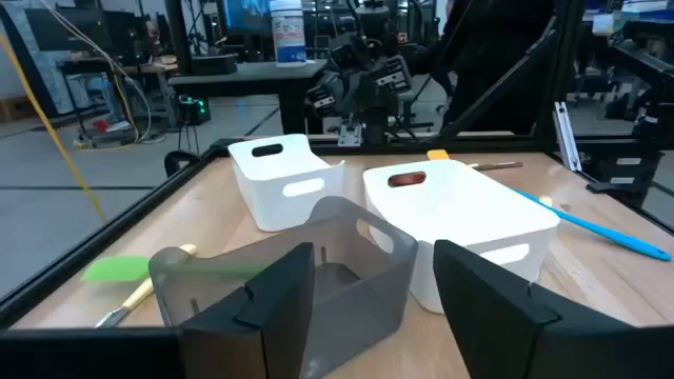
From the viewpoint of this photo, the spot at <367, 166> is 0.690 m away.
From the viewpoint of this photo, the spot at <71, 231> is 2.247 m away.
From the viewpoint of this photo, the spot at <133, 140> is 4.147 m away.
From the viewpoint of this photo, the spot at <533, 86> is 0.769 m away.
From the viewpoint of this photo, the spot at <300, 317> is 0.084 m away.
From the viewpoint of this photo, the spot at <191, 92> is 1.091 m away.
